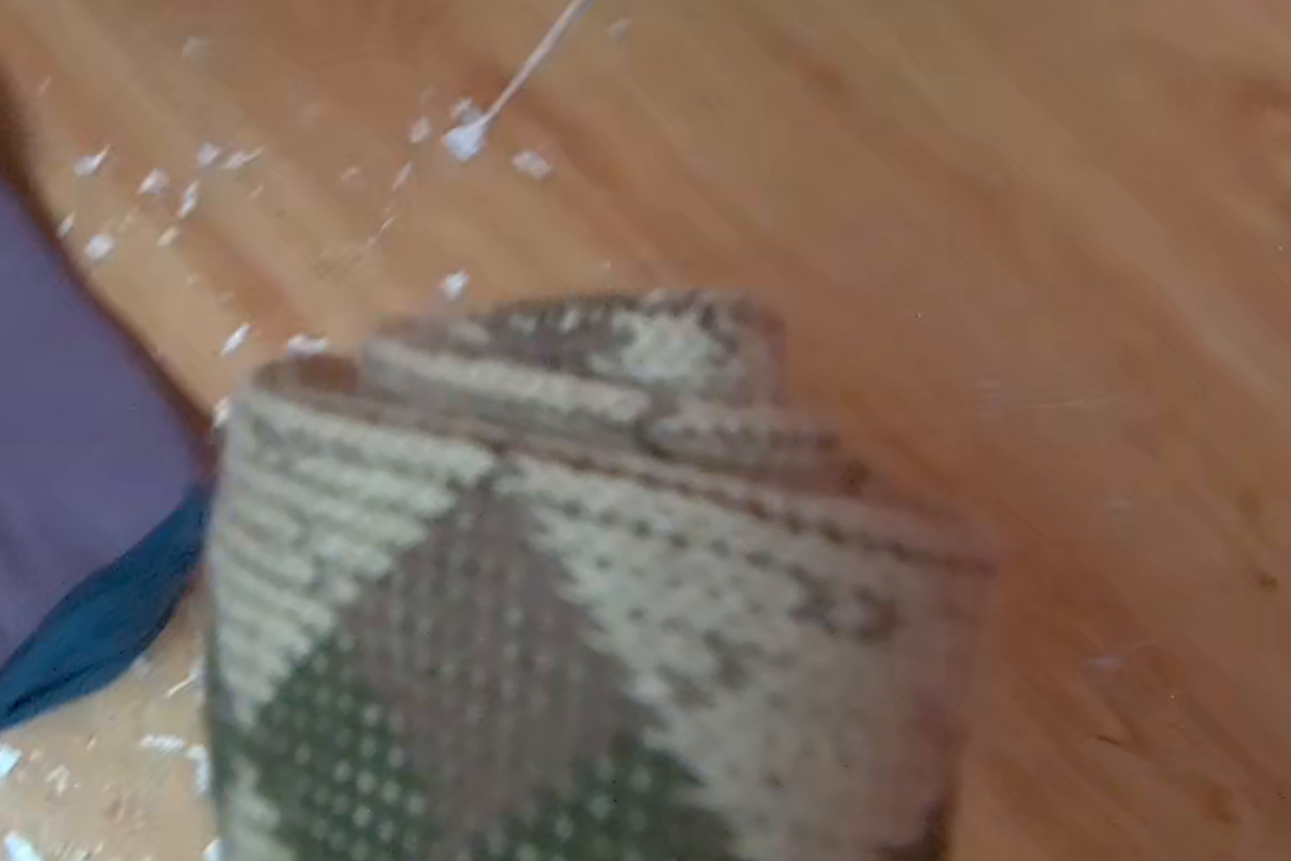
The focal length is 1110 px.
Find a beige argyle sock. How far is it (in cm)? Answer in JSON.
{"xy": [572, 758], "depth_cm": 5.3}
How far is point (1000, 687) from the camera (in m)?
0.31
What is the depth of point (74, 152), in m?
0.32
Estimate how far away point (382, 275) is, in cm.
31.9
